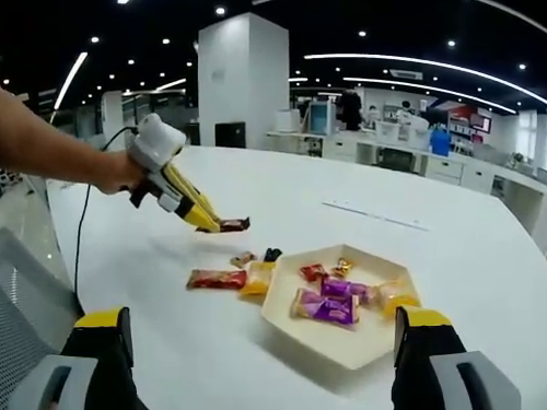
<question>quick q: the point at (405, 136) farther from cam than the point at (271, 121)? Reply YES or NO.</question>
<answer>NO.</answer>
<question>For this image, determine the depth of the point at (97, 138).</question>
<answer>~4.67m.</answer>
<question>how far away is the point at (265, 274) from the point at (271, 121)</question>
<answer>~3.12m.</answer>
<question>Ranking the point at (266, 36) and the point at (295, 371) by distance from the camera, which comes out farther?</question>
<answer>The point at (266, 36).</answer>
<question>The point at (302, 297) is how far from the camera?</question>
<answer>~0.27m.</answer>
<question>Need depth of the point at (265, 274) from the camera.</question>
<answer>~0.31m.</answer>
